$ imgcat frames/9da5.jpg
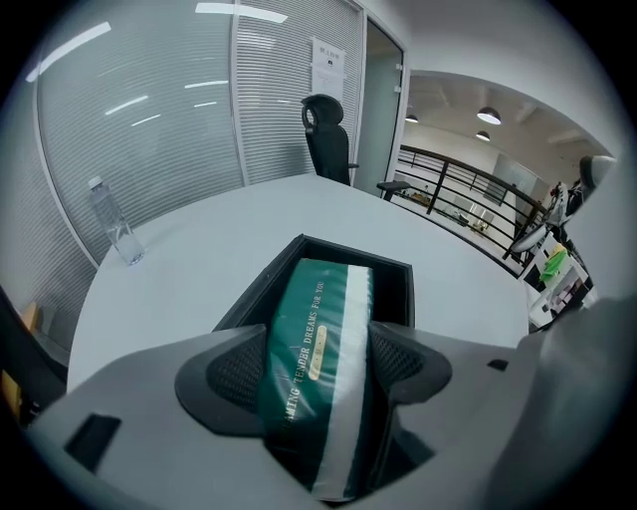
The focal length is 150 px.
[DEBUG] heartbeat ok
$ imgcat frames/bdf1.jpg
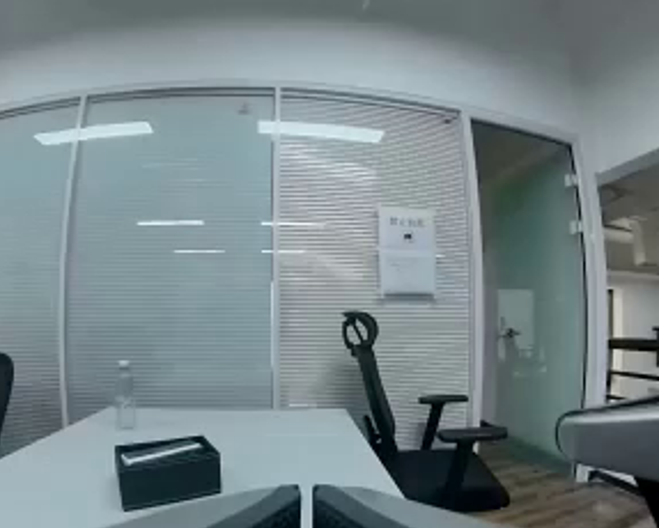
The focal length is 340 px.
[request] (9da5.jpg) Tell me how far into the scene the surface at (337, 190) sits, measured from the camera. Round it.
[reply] 0.56 m
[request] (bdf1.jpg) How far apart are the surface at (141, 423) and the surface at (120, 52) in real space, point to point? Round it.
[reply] 2.11 m
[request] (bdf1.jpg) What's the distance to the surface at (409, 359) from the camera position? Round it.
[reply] 1.73 m
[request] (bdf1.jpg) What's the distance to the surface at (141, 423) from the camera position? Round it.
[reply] 1.01 m
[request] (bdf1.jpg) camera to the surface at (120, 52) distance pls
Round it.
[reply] 1.78 m
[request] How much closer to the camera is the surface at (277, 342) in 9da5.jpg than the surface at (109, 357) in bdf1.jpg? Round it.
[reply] 1.38 m
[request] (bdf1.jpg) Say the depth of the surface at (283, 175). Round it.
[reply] 1.78 m
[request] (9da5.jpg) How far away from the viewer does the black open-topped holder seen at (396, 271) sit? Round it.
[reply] 0.14 m
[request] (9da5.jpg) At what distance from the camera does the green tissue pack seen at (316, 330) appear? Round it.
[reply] 0.09 m
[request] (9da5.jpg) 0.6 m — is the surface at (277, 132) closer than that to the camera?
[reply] no
